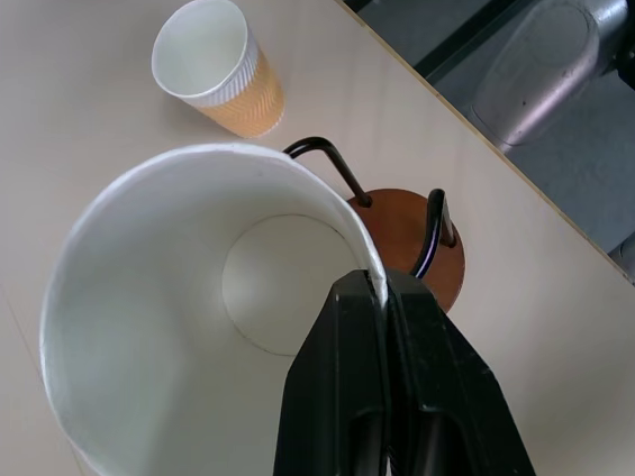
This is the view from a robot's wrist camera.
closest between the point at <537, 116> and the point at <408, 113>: The point at <408, 113>
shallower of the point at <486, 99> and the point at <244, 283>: The point at <244, 283>
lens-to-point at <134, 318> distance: 12 cm
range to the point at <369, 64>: 35 cm
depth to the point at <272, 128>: 36 cm
